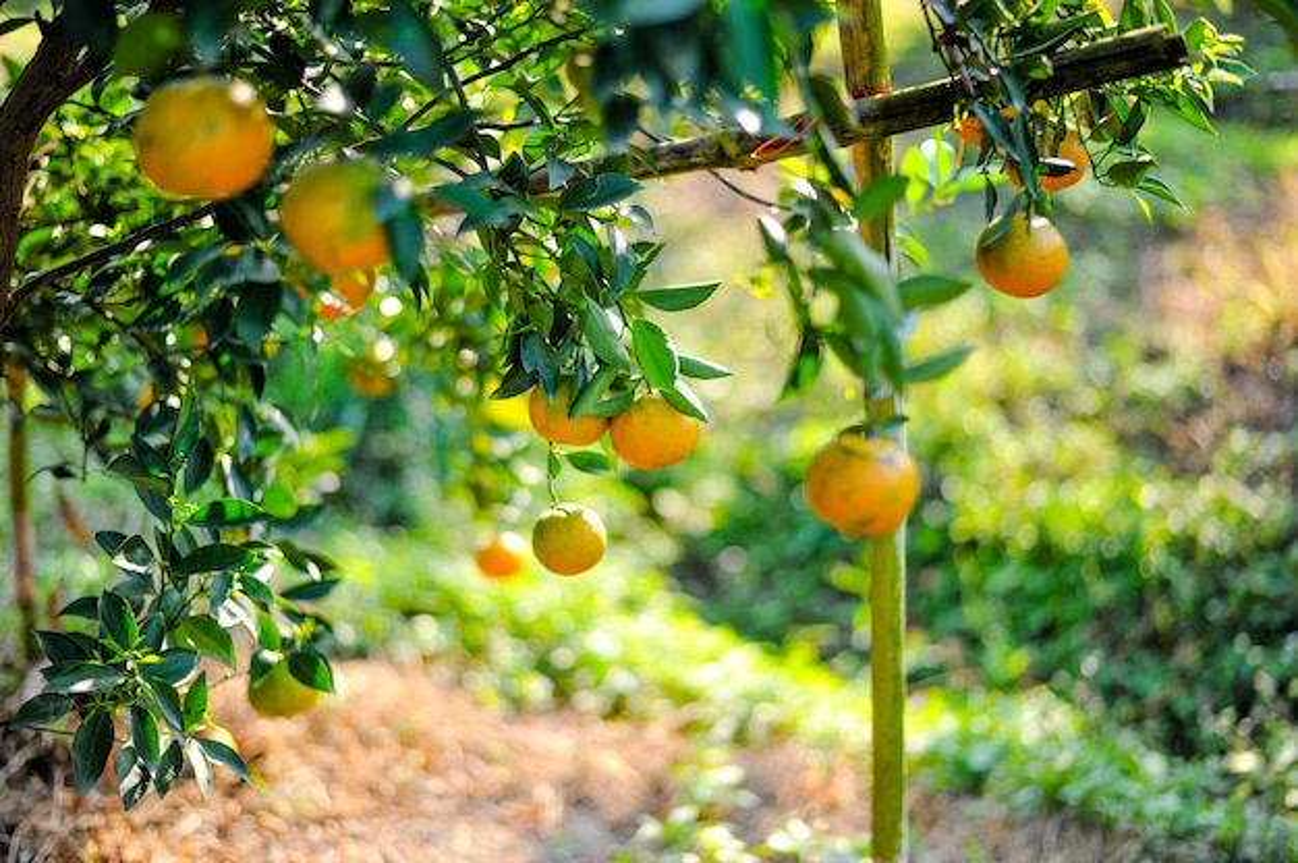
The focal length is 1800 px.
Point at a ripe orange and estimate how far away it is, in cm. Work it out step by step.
Pixel: (204, 137)
Edges: (135, 140), (272, 133)
Size in pixels = √((272 − 135)² + (140 − 133)²) = 137 px
Physical size ≈ 7.0 cm
Depth = focal length × physical size ÷ size in pixels = 1800 × 7.0 ÷ 137 = 92.0 cm
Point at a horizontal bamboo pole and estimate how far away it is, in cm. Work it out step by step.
Pixel: (923, 108)
Edges: (531, 189), (1184, 46)
Size in pixels = √((1184 − 531)² + (189 − 46)²) = 668 px
Physical size ≈ 43.6 cm
Depth = focal length × physical size ÷ size in pixels = 1800 × 43.6 ÷ 668 = 117.5 cm
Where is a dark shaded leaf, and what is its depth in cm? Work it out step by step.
Pixel: (92, 749)
Edges: (81, 793), (102, 708)
Size in pixels = √((102 − 81)² + (793 − 708)²) = 88 px
Physical size ≈ 5.6 cm
Depth = focal length × physical size ÷ size in pixels = 1800 × 5.6 ÷ 88 = 114.5 cm
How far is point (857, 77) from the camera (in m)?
1.34
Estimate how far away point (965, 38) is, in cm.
111.5
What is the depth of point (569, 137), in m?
1.20
